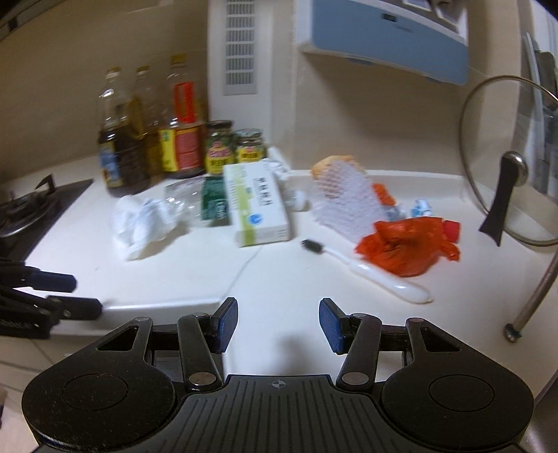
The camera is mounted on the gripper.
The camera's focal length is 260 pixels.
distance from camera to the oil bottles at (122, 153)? 0.455 m
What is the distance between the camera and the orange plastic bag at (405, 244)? 0.282 m
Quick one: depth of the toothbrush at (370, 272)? 0.298 m
